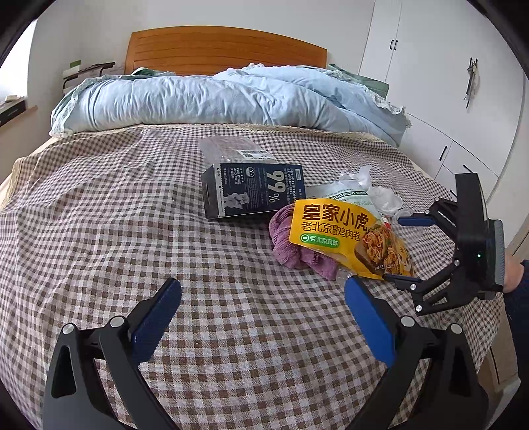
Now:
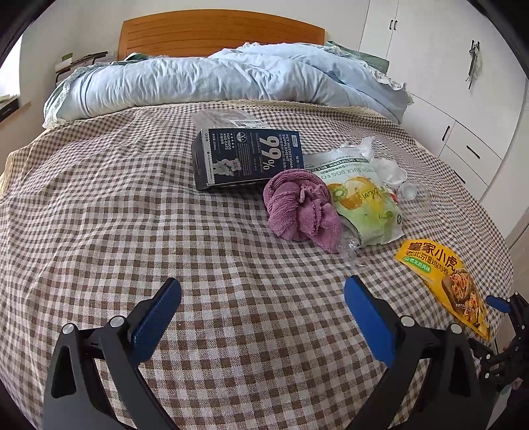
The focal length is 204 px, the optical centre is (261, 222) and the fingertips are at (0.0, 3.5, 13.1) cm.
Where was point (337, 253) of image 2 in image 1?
[334, 280]
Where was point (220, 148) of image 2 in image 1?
[230, 182]
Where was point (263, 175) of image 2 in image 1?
[269, 208]
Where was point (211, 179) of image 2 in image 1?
[222, 211]
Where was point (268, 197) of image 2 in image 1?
[274, 230]
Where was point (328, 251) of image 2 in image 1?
[326, 278]
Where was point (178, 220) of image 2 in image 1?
[190, 248]
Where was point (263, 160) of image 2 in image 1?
[269, 194]
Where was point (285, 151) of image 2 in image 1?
[289, 184]
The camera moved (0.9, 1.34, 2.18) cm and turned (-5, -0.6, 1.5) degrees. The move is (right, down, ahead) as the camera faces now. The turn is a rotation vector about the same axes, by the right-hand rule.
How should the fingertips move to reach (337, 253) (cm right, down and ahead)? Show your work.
In image 1: (334, 280)
Lens distortion: small
With the camera's turn undone = (334, 280) rotated by (5, 0.6, -1.5) degrees = (336, 259)
Parallax in y = 259 - 253 = 6 px, too small to triangulate
Estimated depth ≈ 21.1 cm
Right of the camera ≈ 8.2 cm
Down from the camera ≈ 3.4 cm
From the fingertips = (right, down, depth) - fingertips = (8.2, 3.4, 21.1) - (0.0, 3.5, 13.1) = (8.2, -0.1, 8.0) cm
Between the fingers? no
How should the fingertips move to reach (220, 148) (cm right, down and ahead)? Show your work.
In image 1: (230, 182)
Lens distortion: too large to triangulate
Estimated depth ≈ 19.6 cm
Right of the camera ≈ -4.3 cm
Down from the camera ≈ -7.6 cm
From the fingertips = (right, down, depth) - fingertips = (-4.3, -7.6, 19.6) - (0.0, 3.5, 13.1) = (-4.3, -11.1, 6.5) cm
Between the fingers? no
